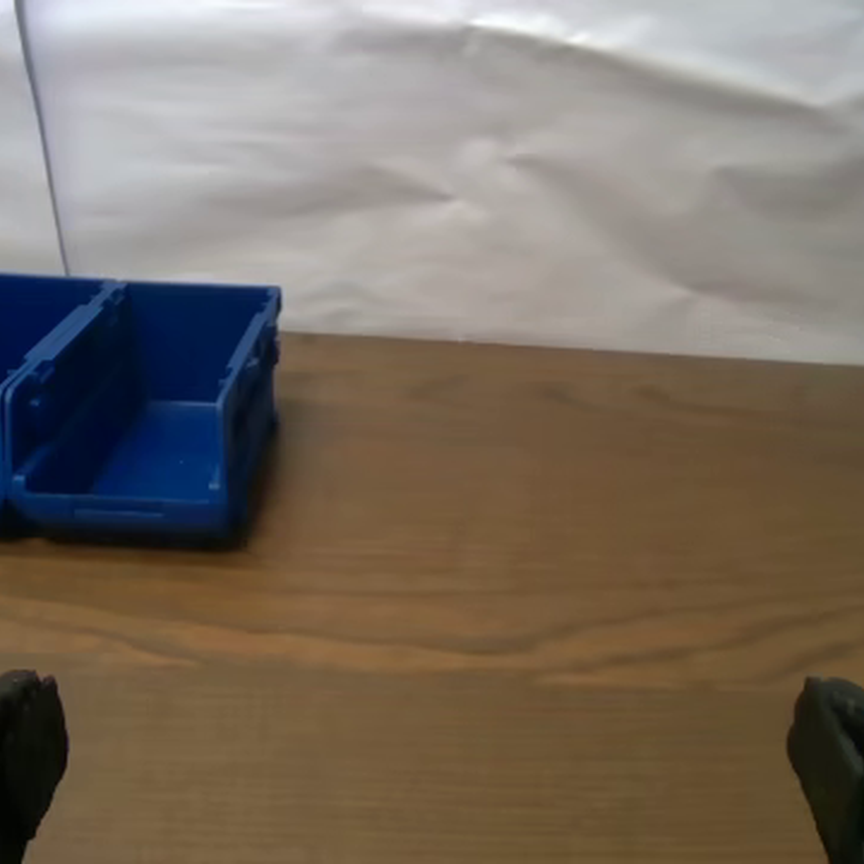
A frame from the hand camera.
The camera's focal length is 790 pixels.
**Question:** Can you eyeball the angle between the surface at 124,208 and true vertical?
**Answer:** 0°

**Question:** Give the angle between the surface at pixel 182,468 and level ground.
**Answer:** 1°

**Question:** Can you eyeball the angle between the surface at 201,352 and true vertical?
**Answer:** 1°

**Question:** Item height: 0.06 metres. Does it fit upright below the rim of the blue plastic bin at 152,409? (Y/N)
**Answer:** Y

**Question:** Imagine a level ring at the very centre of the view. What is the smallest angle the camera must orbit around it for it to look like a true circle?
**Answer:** 60°

